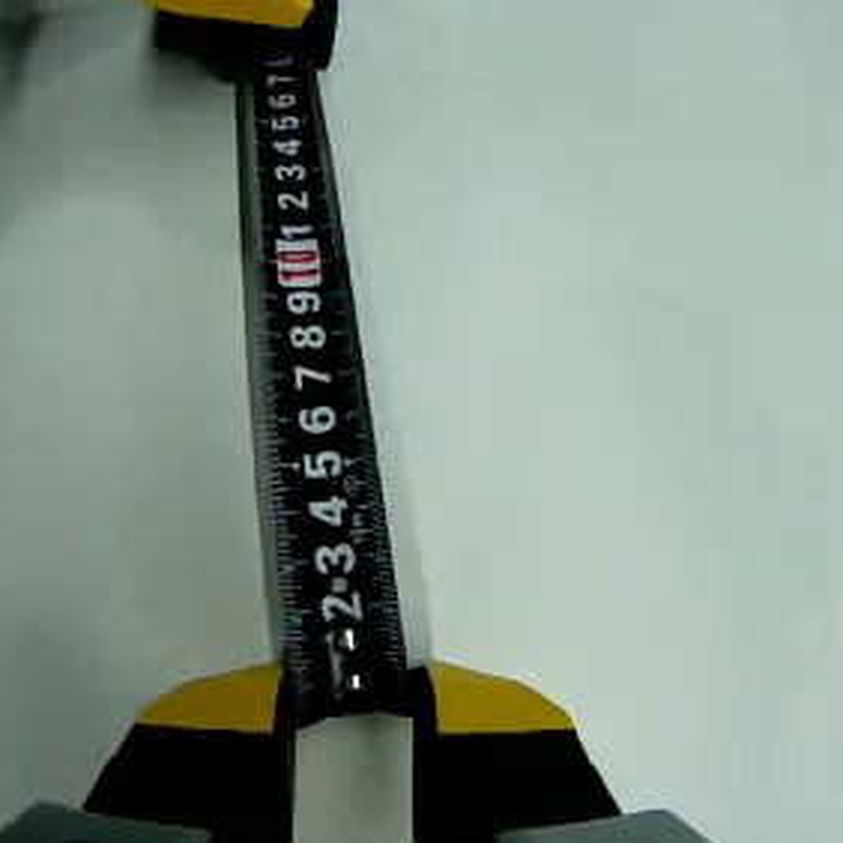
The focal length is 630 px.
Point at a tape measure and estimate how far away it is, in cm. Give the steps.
Pixel: (321, 482)
Endpoints: (255, 393), (364, 378)
Size in the image = sqrt((364 - 255)^2 + (393 - 378)^2) = 110 px
True size ≈ 2.3 cm
Depth = focal length * true size / size in the image = 630 * 2.3 / 110 = 13.2 cm
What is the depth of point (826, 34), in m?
0.202
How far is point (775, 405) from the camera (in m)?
0.145
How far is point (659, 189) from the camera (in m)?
0.171
